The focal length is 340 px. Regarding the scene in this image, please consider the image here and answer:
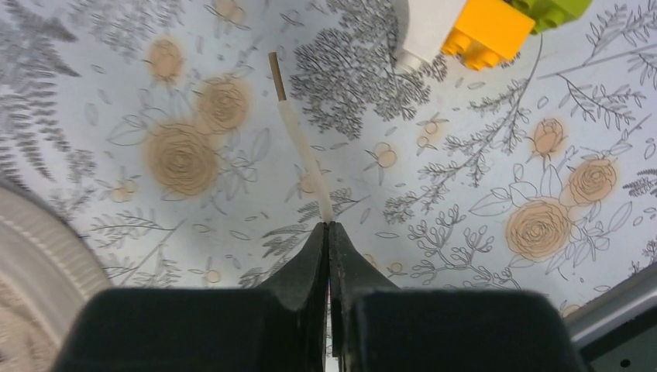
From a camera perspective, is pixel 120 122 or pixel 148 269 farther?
pixel 148 269

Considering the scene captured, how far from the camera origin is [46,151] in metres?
0.20

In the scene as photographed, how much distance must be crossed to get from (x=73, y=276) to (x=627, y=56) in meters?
0.34

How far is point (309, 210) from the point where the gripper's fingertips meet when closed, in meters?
0.06

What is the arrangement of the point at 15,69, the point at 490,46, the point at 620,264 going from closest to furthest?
the point at 490,46 < the point at 15,69 < the point at 620,264

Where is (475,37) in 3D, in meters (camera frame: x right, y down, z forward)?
(0.065, -0.069, 0.151)

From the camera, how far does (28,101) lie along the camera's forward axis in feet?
0.64

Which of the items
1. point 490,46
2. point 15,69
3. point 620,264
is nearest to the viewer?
point 490,46

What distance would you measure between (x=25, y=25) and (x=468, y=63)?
0.24 meters

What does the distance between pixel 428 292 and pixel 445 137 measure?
6.84 inches

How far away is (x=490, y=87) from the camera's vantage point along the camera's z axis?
0.19 m

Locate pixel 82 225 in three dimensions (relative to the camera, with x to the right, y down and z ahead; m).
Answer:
(-0.159, 0.023, 0.211)

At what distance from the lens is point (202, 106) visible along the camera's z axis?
0.630ft

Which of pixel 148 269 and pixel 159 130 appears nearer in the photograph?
pixel 159 130

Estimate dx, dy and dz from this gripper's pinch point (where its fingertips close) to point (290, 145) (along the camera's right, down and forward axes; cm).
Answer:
(-2.3, -4.4, 4.7)

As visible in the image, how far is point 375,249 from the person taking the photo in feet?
0.69

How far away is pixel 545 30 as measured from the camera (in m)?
0.17

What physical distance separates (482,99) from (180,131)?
0.573 ft

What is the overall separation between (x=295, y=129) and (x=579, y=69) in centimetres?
16.0

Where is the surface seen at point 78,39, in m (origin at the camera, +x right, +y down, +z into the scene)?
(-0.141, -0.084, 0.185)

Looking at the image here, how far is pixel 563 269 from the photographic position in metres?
0.21

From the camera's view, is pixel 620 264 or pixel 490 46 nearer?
pixel 490 46

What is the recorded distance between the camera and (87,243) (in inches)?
8.44

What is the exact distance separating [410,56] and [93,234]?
0.715ft

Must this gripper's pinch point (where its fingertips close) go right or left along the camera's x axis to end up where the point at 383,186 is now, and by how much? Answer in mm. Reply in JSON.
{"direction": "right", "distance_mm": 32}

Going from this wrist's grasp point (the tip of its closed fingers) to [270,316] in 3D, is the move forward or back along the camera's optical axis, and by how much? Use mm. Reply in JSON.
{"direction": "back", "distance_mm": 116}

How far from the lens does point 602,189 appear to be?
0.20 metres
